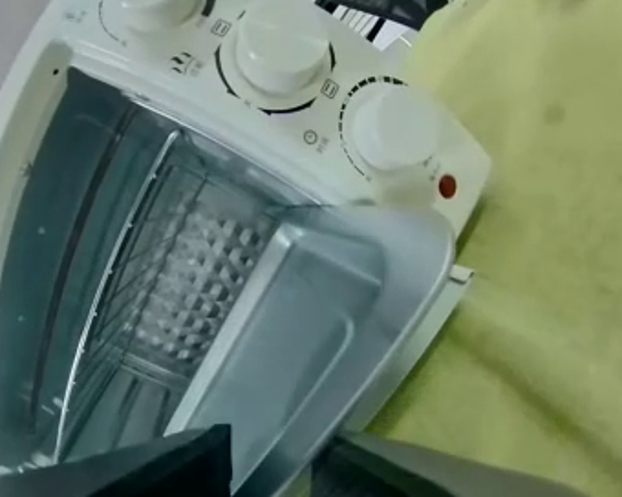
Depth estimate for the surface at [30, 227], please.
12 centimeters
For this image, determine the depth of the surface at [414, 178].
14 centimeters
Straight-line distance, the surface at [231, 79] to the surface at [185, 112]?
3 centimeters
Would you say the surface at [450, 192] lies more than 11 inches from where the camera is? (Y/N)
N
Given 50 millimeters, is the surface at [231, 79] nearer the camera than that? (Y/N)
N
